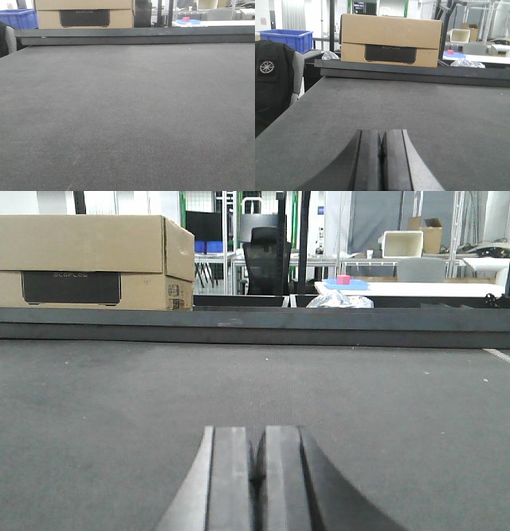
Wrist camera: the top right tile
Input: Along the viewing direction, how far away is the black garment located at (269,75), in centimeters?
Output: About 103.2 cm.
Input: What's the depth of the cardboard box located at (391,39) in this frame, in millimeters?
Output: About 917 mm from the camera.
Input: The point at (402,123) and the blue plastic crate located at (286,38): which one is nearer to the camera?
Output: I'd say the point at (402,123).
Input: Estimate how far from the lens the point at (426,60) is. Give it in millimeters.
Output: The camera is 951 mm from the point at (426,60).
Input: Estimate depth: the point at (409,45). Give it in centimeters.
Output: The point at (409,45) sits about 92.8 cm away.
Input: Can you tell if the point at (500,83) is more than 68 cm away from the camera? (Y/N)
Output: Y
